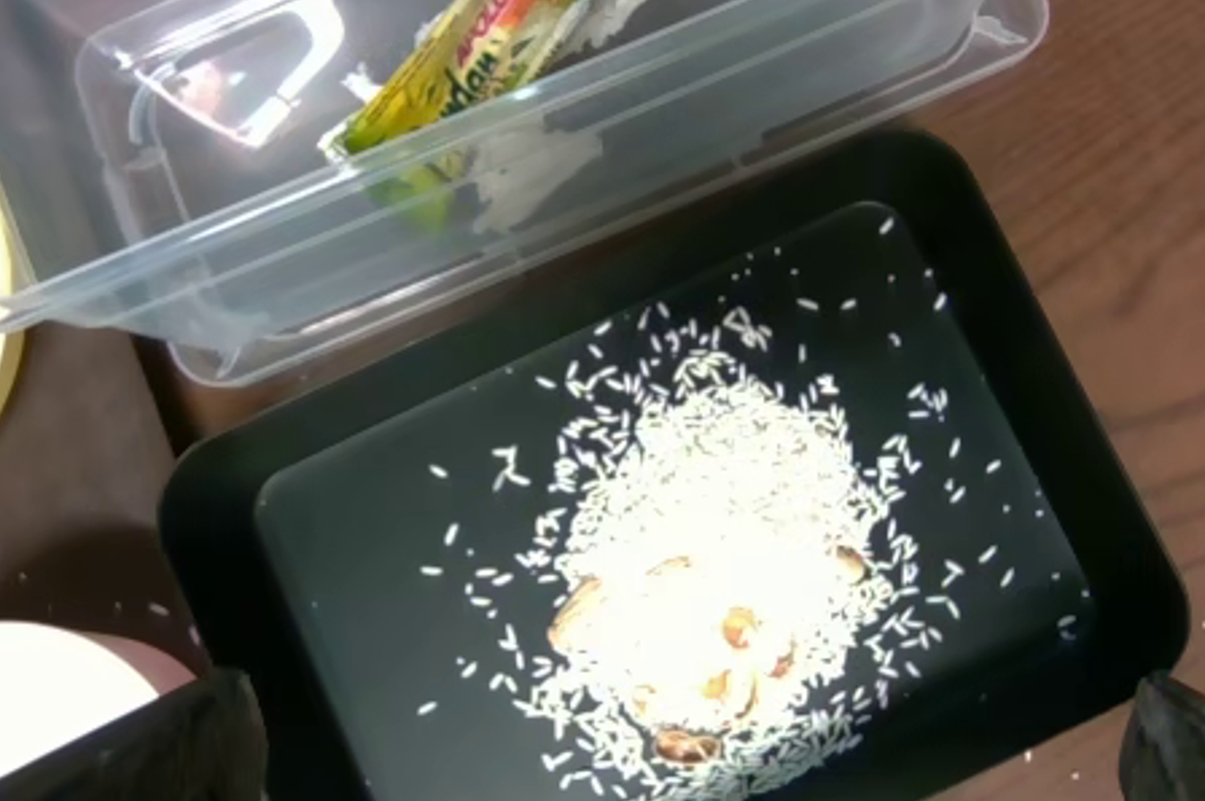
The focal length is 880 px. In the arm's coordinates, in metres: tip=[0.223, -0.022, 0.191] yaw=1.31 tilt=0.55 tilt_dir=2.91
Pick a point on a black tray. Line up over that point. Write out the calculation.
Black tray: pixel (1093, 477)
Spot straight below the gripper: (693, 611)
Offset right in the picture: about 0.124 m
Offset up in the picture: about 0.043 m
Picture right, in the arm's axes = (cos(yaw), sin(yaw)) = (cos(1.31), sin(1.31)) = (0.258, 0.966)
Picture up, in the arm's axes = (-sin(yaw), cos(yaw)) = (-0.966, 0.258)
Move = offset right * picture right + offset up * picture up = 0.124 * (0.258, 0.966) + 0.043 * (-0.966, 0.258) = (-0.010, 0.131) m
Goal = tip + move = (0.223, -0.022) + (-0.010, 0.131) = (0.213, 0.109) m
Length of the move = sqrt((-0.010)^2 + 0.131^2) = 0.131 m
Lined up before moving (within 0.02 m)? 0.131 >= 0.02, so no
